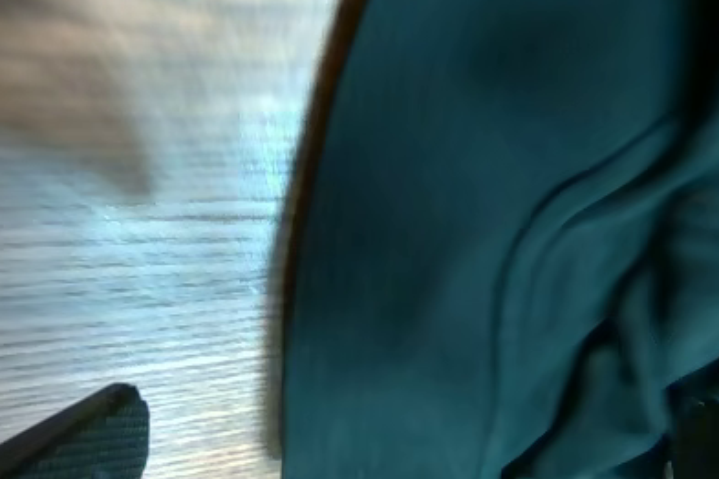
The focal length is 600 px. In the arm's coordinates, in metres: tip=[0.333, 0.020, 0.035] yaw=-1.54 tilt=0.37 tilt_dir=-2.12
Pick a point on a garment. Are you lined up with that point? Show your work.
Garment: pixel (652, 209)
Spot straight below the gripper: (349, 245)
Error right in the picture ≈ 0.071 m
Error up in the picture ≈ 0.000 m
Picture right, in the arm's axes = (cos(yaw), sin(yaw)) = (cos(-1.54), sin(-1.54)) = (0.031, -1.000)
Picture up, in the arm's axes = (-sin(yaw), cos(yaw)) = (1.000, 0.031)
Move = error right × picture right + error up × picture up = 0.071 × (0.031, -1.000) + 0.000 × (1.000, 0.031) = (0.002, -0.071) m
New position = tip + move = (0.333, 0.020) + (0.002, -0.071) = (0.335, -0.051) m
Distance to move = √(0.002² + (-0.071)²) = 0.071 m
Lined up (within 0.02 m)? 0.071 ≥ 0.02, so no
